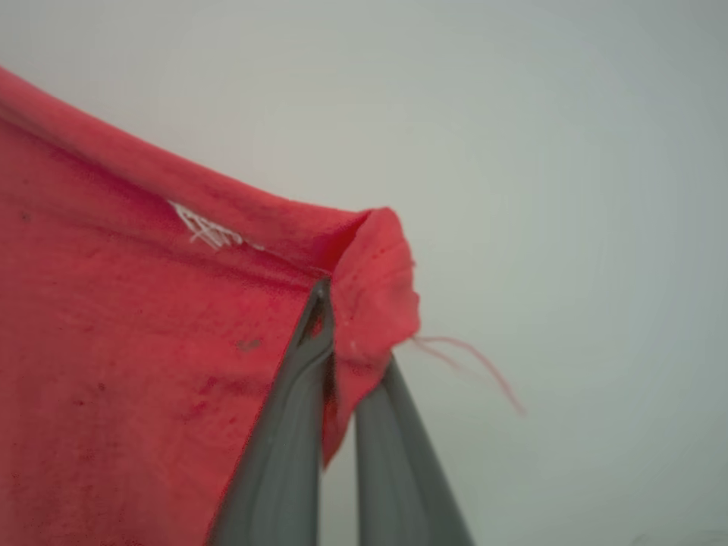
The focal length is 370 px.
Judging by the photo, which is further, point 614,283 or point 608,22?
point 614,283

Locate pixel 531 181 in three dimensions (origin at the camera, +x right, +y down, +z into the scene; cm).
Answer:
(9.8, -5.4, 22.4)

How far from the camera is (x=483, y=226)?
234 millimetres

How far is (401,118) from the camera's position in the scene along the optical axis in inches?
8.54

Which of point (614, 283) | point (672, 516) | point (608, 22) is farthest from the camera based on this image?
point (672, 516)

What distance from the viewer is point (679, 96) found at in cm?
20.8

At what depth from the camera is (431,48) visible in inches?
8.10

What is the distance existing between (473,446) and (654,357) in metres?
0.136

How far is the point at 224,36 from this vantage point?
20.7 cm

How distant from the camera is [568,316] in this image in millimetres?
249

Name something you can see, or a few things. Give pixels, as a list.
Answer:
- garment (80, 318)

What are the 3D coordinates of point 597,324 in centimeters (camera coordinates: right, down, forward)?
(15.0, 3.4, 24.9)

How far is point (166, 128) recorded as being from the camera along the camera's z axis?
22.4 centimetres

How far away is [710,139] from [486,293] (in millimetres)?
150

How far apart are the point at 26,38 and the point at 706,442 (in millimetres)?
540

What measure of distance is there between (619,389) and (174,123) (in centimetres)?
34.3

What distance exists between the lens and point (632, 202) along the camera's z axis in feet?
0.739

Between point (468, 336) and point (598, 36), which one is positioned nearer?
point (598, 36)
